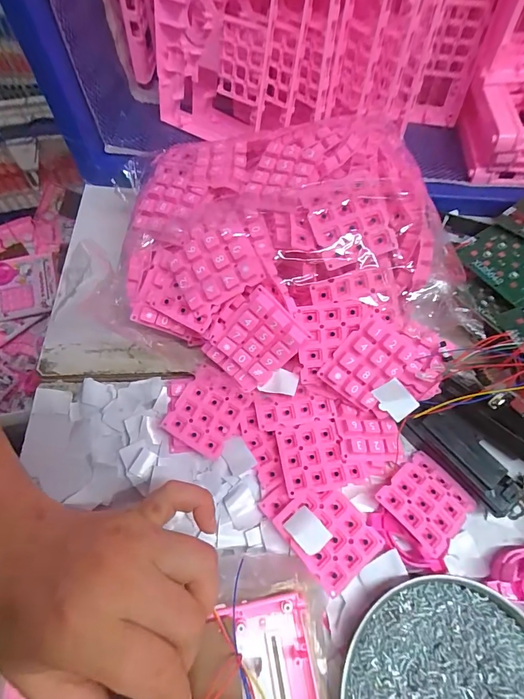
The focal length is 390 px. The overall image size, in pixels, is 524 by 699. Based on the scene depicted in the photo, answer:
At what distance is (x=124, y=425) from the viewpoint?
0.308 m

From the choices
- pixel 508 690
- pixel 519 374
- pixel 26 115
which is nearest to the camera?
pixel 508 690

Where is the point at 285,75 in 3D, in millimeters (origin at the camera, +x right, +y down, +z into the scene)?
(22, -257, 363)

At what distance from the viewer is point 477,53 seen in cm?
39.5

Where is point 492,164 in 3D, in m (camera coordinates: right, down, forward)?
(0.223, -0.180, 0.375)

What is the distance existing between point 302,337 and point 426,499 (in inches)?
5.64

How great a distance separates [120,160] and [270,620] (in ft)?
1.436

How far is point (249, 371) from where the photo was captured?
27.6 cm

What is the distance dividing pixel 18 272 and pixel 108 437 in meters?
0.652

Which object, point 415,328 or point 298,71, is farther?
point 298,71

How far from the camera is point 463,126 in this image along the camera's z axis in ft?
1.417

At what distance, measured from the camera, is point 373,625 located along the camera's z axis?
23.8 centimetres

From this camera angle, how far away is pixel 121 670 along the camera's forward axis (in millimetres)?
161

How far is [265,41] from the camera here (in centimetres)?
35.2

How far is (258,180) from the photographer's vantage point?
282 mm

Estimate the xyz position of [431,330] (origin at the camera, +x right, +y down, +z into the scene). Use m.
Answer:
(0.128, -0.014, 0.293)

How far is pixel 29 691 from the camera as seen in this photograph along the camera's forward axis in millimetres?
177

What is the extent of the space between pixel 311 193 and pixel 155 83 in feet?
1.076

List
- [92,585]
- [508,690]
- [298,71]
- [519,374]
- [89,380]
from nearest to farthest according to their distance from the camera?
[92,585], [508,690], [519,374], [89,380], [298,71]

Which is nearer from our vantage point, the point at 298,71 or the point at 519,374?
the point at 519,374

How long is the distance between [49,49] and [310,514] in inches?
16.43

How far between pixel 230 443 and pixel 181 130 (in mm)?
355

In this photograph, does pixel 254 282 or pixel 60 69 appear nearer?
pixel 254 282
